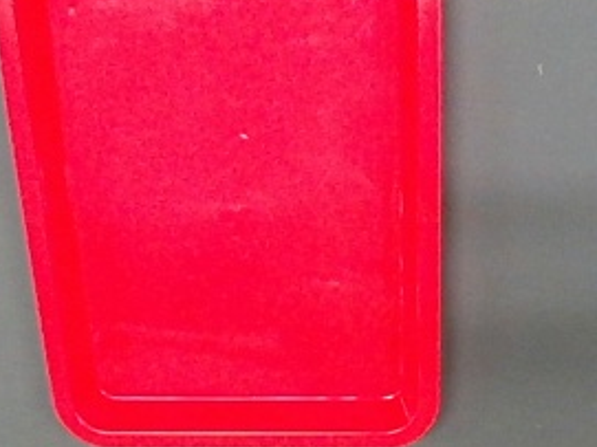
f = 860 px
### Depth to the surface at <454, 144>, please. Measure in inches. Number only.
21.1

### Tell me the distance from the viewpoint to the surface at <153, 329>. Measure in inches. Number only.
23.5

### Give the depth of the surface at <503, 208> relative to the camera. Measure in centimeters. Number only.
54.6

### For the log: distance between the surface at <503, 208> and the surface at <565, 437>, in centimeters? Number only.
17.4

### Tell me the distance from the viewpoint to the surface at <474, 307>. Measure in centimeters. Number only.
56.7

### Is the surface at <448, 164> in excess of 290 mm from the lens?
yes

